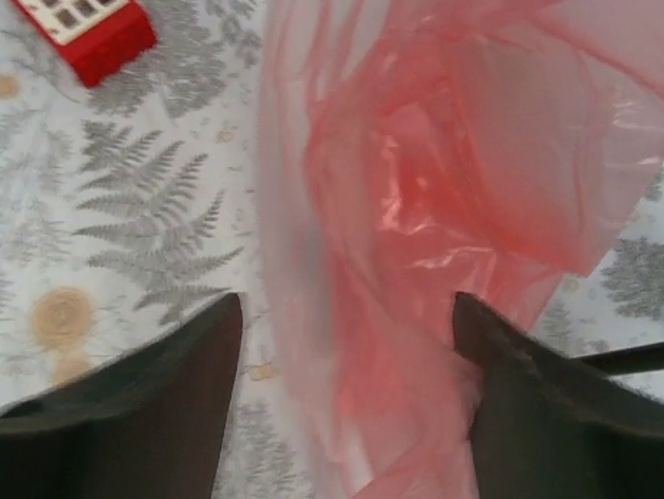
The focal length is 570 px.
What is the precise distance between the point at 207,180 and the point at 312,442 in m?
0.184

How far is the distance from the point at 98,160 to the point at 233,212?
100 mm

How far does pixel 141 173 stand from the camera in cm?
38.8

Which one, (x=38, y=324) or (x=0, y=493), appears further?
(x=38, y=324)

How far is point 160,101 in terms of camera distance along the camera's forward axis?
15.84 inches

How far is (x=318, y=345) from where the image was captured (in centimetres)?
35.8

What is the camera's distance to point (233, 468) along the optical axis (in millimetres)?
341

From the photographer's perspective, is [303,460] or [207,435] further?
[303,460]

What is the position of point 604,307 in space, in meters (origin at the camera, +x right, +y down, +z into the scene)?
(0.184, 0.039, 0.374)

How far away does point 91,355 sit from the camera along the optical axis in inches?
13.99

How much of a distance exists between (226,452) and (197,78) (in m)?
0.342

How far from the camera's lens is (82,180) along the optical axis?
38.5 centimetres

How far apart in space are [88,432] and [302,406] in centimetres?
29.8

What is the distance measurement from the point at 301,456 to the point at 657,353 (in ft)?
0.675

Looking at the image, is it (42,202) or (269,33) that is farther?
(269,33)

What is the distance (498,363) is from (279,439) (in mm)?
272

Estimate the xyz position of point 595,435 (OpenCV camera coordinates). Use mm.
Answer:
(29, 20, 61)

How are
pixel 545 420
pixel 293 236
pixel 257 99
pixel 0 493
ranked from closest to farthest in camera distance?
1. pixel 0 493
2. pixel 545 420
3. pixel 293 236
4. pixel 257 99

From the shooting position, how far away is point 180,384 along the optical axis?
0.092 meters

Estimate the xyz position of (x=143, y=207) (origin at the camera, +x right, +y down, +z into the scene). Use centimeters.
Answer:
(-12.6, -2.8, 38.2)

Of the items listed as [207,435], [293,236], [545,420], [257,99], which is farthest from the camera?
[257,99]

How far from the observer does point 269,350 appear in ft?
1.182

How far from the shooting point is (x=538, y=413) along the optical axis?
79mm
